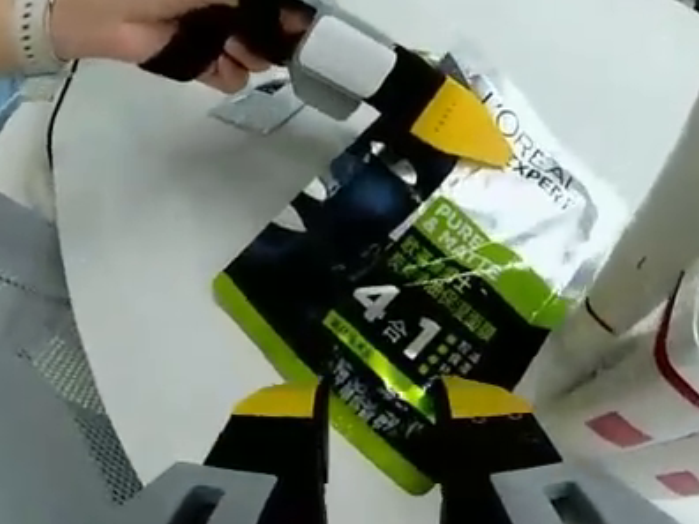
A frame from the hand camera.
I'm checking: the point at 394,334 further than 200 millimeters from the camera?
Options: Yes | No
No
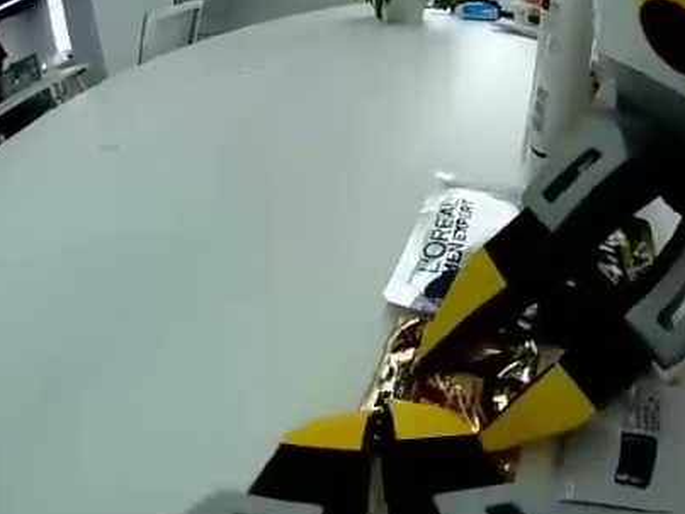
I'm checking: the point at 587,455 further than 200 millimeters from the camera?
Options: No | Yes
No
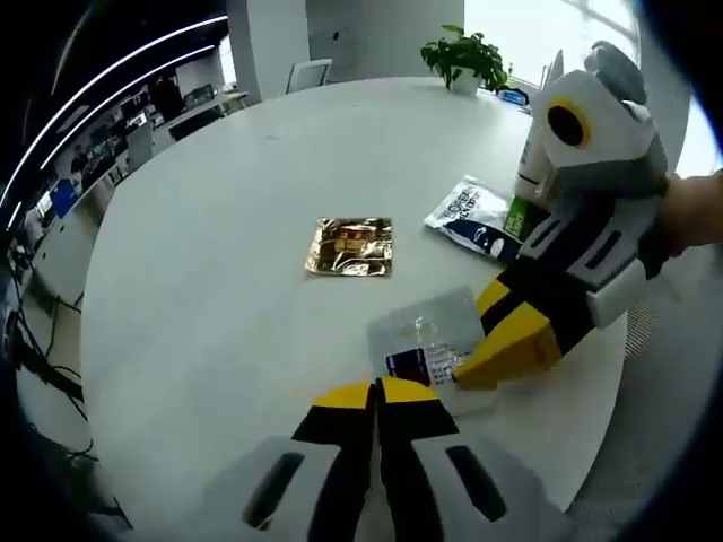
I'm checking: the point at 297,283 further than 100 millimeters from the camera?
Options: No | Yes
Yes
